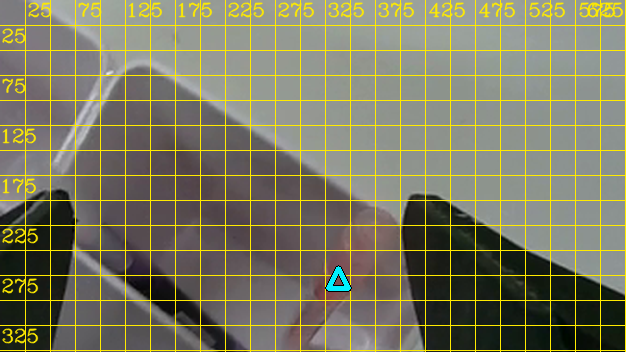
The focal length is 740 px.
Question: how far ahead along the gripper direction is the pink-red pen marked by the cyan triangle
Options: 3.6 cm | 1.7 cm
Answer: 1.7 cm

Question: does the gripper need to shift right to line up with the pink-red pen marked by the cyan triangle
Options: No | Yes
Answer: Yes

